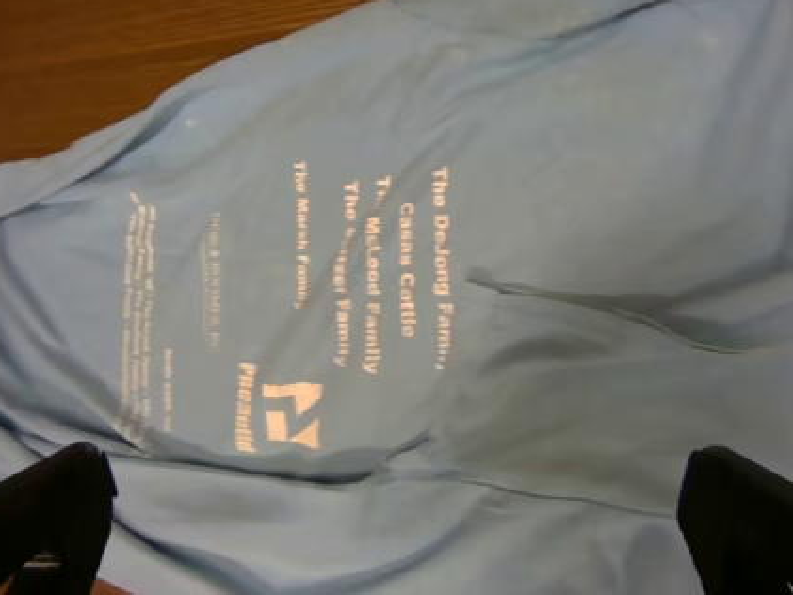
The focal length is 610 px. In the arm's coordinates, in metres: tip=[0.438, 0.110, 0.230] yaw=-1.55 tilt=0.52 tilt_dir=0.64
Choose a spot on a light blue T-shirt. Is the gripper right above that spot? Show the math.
Light blue T-shirt: pixel (549, 230)
Spot straight below the gripper: (539, 314)
Gap right in the picture: about 0.004 m
Gap up in the picture: about 0.044 m
Picture right, in the arm's axes = (cos(yaw), sin(yaw)) = (cos(-1.55), sin(-1.55)) = (0.021, -1.000)
Picture up, in the arm's axes = (-sin(yaw), cos(yaw)) = (1.000, 0.021)
Move = gap right * picture right + gap up * picture up = 0.004 * (0.021, -1.000) + 0.044 * (1.000, 0.021) = (0.044, -0.003) m
New position = tip + move = (0.438, 0.110) + (0.044, -0.003) = (0.482, 0.107) m
Distance to move = sqrt(0.044^2 + (-0.003)^2) = 0.044 m
Lined up (within 0.02 m)? 0.044 >= 0.02, so no
